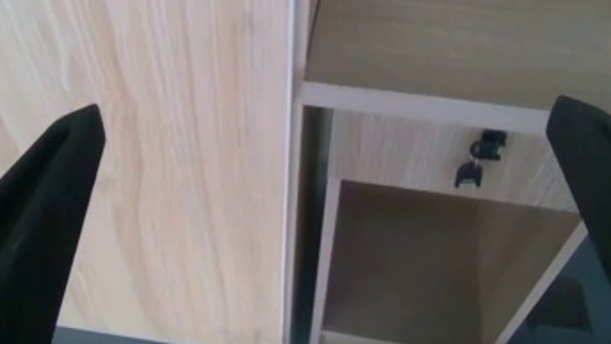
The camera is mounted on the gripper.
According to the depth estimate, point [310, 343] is 104.8 cm from the camera.
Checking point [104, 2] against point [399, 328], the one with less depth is point [104, 2].
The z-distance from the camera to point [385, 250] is 112.0 cm.
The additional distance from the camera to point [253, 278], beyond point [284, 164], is 19.9 cm.
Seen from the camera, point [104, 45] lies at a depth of 53.5 cm.
